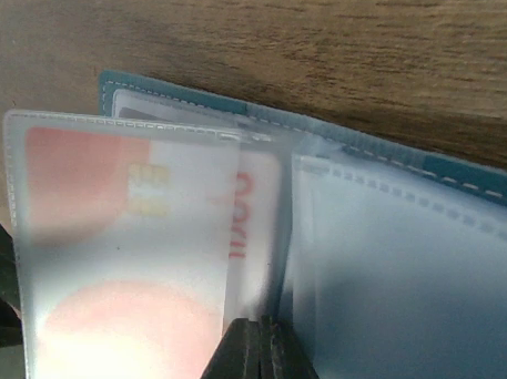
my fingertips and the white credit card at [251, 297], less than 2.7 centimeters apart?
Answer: Yes.
